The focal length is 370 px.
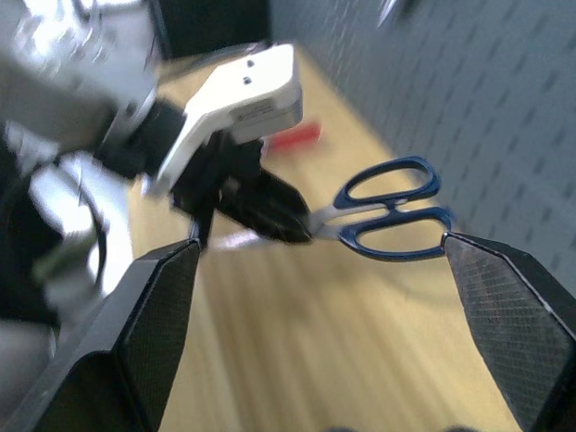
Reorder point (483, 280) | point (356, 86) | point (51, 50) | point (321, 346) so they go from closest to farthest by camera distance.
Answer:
point (483, 280)
point (51, 50)
point (321, 346)
point (356, 86)

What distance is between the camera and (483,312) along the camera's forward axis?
3.37 inches

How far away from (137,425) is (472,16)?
0.336m

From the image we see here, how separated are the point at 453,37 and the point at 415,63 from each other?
6.3 centimetres

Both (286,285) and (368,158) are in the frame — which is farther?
(368,158)

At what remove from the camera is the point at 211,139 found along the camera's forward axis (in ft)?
0.650

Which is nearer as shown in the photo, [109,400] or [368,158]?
[109,400]

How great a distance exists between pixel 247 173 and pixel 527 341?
0.560 feet

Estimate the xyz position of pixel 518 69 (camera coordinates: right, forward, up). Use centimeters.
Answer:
(16.6, 26.0, 10.6)

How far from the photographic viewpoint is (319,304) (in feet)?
0.930

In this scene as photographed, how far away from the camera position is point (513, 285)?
0.075m

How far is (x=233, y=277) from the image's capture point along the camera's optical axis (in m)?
0.299

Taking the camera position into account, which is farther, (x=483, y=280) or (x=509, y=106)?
(x=509, y=106)

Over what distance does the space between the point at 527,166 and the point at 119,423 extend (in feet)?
1.018

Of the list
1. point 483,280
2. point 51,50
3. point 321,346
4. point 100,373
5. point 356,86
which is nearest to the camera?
point 100,373

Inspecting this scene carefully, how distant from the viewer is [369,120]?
46.6cm

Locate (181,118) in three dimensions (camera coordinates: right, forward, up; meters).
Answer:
(-0.058, 0.199, 0.054)

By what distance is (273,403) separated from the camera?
9.47 inches

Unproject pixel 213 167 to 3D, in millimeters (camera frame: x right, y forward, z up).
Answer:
(-42, 205, 27)

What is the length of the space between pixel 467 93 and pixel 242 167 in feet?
0.713

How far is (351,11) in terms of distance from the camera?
0.454 m

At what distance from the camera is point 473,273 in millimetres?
91

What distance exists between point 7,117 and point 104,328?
172 mm
